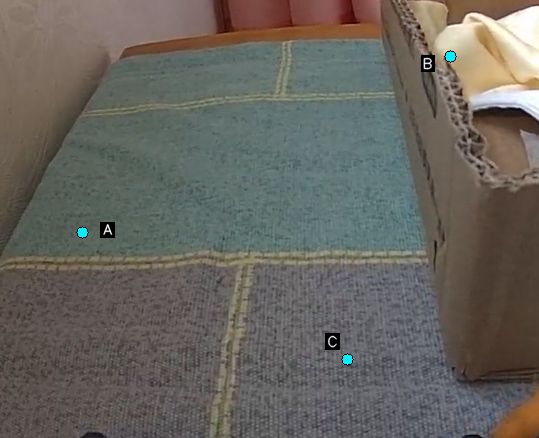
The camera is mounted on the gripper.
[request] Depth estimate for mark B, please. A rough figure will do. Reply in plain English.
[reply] Somewhere near 0.24 metres.
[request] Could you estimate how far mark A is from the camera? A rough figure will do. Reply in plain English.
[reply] 0.24 metres.
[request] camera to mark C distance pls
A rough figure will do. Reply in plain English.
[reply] Roughly 0.18 metres.
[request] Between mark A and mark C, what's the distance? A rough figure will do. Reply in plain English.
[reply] I get 0.13 metres.
